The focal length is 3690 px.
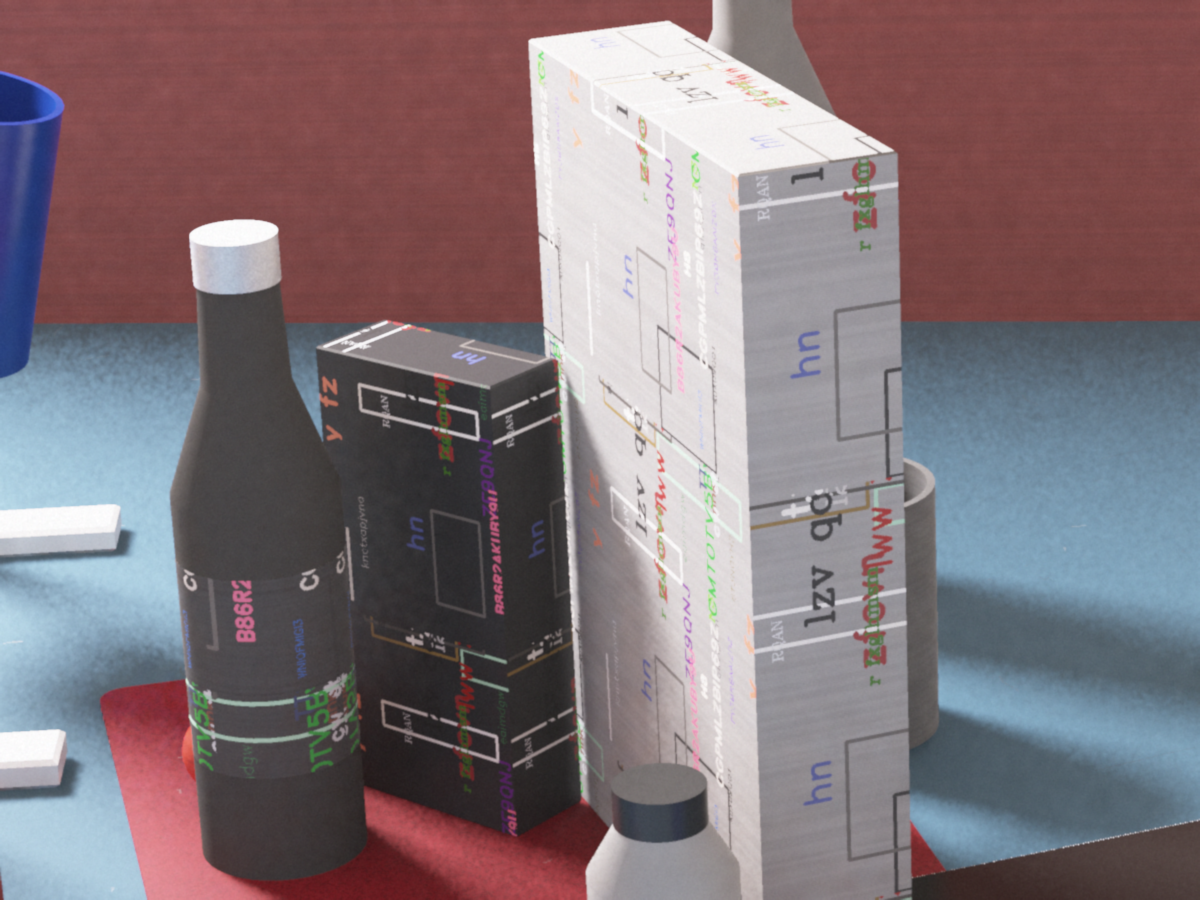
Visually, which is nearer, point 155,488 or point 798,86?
point 798,86

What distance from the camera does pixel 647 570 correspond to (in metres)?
1.25

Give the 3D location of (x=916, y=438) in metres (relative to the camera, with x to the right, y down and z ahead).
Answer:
(0.147, -0.005, 1.711)

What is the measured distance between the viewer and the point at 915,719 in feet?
4.54

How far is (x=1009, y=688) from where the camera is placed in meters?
1.44

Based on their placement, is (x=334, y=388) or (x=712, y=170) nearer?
(x=712, y=170)

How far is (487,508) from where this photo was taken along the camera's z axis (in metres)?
1.29

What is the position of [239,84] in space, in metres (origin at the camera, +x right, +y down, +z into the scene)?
(-0.183, -0.186, 1.876)

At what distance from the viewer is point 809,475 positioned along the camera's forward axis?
114.6 centimetres

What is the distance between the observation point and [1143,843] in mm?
1287

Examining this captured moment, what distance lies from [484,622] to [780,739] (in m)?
0.17

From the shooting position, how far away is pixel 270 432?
1263 mm

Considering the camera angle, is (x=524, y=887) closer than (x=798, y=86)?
Yes

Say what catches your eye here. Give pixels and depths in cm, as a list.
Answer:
- bottle (263,586): 127.0 cm

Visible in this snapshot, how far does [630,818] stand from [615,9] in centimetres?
77.7

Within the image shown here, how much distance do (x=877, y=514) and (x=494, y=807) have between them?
0.795 ft

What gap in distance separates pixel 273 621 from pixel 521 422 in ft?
0.36

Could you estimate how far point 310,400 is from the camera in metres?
1.80
